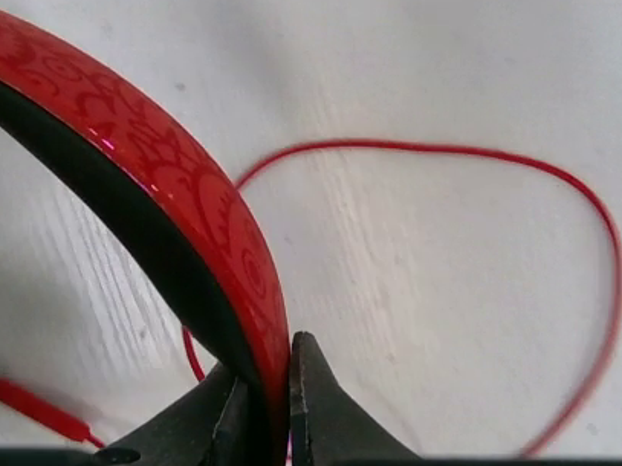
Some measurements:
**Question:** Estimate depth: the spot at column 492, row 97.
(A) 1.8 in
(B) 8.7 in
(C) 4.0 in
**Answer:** B

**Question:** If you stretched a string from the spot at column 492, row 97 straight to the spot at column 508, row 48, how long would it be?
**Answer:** 0.7 in.

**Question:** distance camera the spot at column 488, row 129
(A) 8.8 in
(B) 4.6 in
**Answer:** A

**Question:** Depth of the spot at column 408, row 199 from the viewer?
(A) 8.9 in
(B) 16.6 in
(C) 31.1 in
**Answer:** A

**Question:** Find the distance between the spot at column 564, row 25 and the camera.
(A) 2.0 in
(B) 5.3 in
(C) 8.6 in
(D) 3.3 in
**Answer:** C

